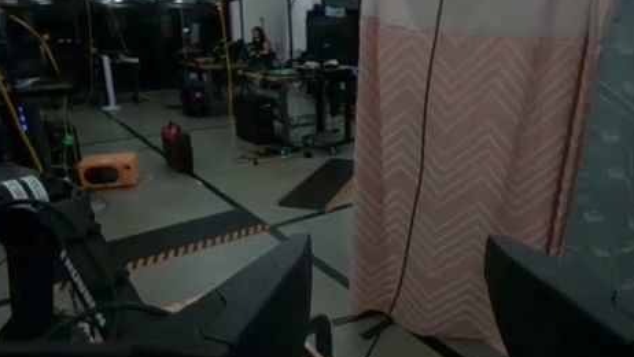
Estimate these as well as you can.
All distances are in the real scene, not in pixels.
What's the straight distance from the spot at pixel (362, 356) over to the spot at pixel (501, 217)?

2.7 ft.

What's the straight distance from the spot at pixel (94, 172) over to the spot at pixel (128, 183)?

0.9 ft.

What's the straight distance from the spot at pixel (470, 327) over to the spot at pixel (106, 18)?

20.2 ft.

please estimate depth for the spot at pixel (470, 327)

6.3 ft.

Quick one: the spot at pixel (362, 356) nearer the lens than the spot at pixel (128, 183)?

Yes.

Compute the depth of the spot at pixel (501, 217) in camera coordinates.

5.7 ft.

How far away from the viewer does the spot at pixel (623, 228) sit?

5.0 ft.

